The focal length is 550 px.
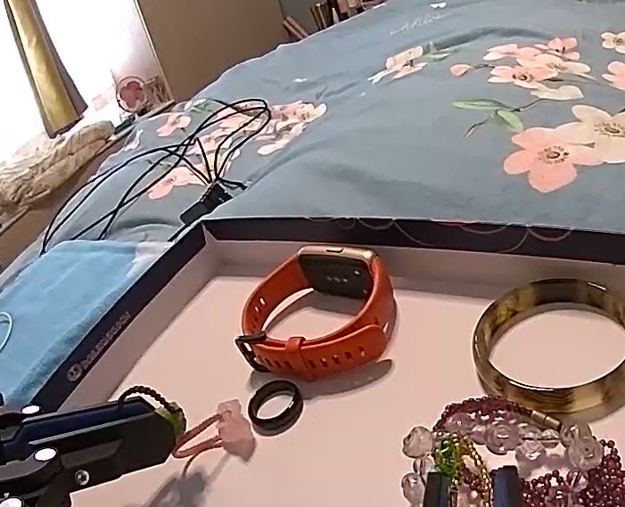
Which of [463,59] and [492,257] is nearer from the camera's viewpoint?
[492,257]

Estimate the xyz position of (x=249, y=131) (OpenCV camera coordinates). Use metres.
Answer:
(-0.118, -0.214, 0.949)

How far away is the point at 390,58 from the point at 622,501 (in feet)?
2.768

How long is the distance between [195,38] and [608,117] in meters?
2.393

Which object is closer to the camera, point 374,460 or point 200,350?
point 374,460

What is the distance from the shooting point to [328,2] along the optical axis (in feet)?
7.700

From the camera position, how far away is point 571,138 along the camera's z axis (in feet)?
1.379

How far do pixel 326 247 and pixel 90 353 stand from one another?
130 millimetres

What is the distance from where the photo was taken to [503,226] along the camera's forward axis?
0.206 meters

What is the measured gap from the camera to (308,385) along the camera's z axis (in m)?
0.214

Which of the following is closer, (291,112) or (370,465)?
(370,465)

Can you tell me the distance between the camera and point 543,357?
0.586 ft

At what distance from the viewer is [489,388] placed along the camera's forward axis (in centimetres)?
17.4

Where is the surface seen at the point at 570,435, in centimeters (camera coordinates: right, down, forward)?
(7.3, 5.2, 13.9)

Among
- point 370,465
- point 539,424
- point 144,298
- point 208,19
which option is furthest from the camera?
point 208,19

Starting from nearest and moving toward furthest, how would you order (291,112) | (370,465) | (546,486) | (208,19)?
(546,486) < (370,465) < (291,112) < (208,19)

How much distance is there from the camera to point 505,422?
154 millimetres

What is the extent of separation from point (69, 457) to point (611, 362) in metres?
0.185

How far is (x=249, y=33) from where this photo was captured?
2.705m

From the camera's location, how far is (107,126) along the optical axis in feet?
7.439

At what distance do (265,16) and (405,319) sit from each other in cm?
285.8

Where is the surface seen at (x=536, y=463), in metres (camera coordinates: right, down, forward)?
(0.063, 0.060, 0.139)

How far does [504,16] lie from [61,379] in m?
0.844
